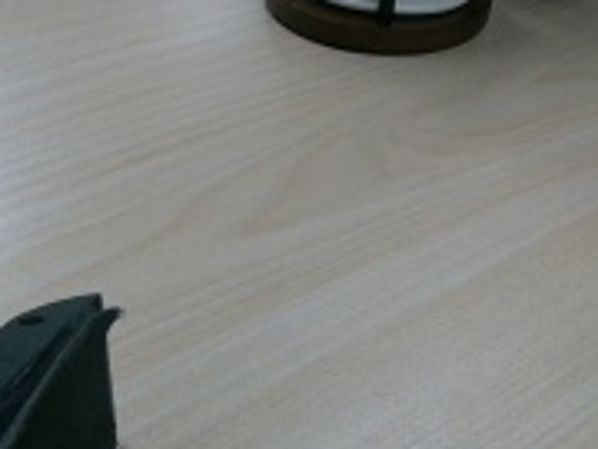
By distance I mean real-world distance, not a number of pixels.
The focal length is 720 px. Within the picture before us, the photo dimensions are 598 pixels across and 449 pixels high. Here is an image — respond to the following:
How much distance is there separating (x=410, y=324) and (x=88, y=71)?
162mm

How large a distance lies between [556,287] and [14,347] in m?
0.156

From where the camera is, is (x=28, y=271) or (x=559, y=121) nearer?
(x=28, y=271)

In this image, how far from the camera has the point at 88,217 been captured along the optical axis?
21.7cm

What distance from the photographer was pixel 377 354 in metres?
0.179

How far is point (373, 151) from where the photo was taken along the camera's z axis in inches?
9.64

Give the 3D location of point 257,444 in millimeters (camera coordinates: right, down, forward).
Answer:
(-9, 49, 159)

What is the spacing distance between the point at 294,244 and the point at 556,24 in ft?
0.613

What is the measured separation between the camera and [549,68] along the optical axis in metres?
0.293

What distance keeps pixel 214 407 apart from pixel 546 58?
212 mm

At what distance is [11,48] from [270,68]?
100 millimetres

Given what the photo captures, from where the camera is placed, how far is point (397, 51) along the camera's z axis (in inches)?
11.38

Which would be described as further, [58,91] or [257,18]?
[257,18]

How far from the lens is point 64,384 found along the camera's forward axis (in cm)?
7.9

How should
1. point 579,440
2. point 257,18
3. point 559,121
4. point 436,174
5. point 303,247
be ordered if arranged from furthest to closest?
point 257,18, point 559,121, point 436,174, point 303,247, point 579,440

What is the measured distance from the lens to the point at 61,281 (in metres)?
0.197

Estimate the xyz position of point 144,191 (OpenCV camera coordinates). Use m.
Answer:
(-0.047, -0.010, 0.227)

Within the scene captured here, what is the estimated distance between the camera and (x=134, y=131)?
0.250m

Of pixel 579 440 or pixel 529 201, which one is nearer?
pixel 579 440

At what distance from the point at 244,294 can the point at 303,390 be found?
0.036m

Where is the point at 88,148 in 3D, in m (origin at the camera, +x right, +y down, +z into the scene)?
(-0.069, -0.025, 0.243)

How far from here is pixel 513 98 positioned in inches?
10.79

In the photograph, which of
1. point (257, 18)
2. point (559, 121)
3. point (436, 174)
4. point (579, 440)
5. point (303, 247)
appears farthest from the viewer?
point (257, 18)
